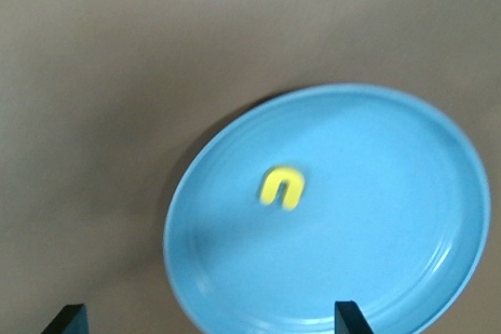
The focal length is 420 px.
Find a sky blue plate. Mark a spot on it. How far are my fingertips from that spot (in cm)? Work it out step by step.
Where the fingertips would meet: at (212, 308), depth ~ 16.4 cm
Sky blue plate: at (377, 242), depth ~ 27.8 cm
Forward = object depth - fingertip depth = 27.8 - 16.4 = 11.4 cm
Right of the fingertips ~ 10.2 cm
Down from the fingertips ~ -0.2 cm
Total distance = sqrt(forward**2 + right**2 + down**2) = sqrt(11.4**2 + 10.2**2 + (-0.2)**2) = 15.3 cm
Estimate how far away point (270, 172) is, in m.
0.25
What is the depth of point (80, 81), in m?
0.23
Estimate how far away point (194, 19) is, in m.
0.23
